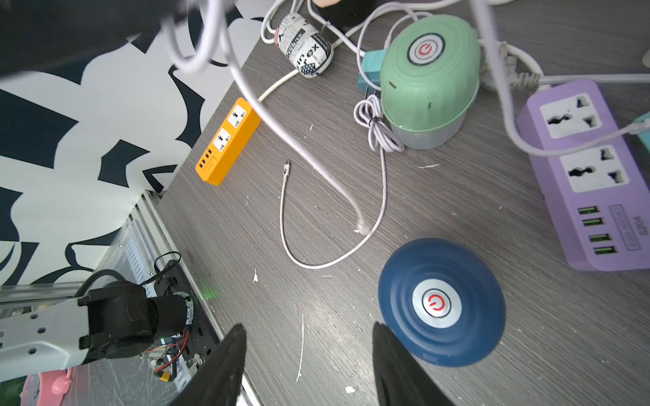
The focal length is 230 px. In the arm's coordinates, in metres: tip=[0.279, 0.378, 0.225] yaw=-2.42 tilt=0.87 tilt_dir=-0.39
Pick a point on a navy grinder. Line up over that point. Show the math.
Navy grinder: pixel (441, 302)
Where the gripper would land: (394, 298)
Offset right in the picture ≈ 0.048 m
Offset up in the picture ≈ 0.007 m
Picture right, in the arm's axes = (cos(yaw), sin(yaw)) = (cos(-2.42), sin(-2.42)) = (-0.751, -0.661)
Picture up, in the arm's axes = (-sin(yaw), cos(yaw)) = (0.661, -0.751)
Move = offset right × picture right + offset up × picture up = 0.048 × (-0.751, -0.661) + 0.007 × (0.661, -0.751) = (-0.031, -0.037) m
Target = tip + move = (0.279, 0.378) + (-0.031, -0.037) = (0.248, 0.341) m
Length of the move = √((-0.031)² + (-0.037)²) = 0.048 m
Lined up already (within 0.02 m)? 0.048 ≥ 0.02, so no
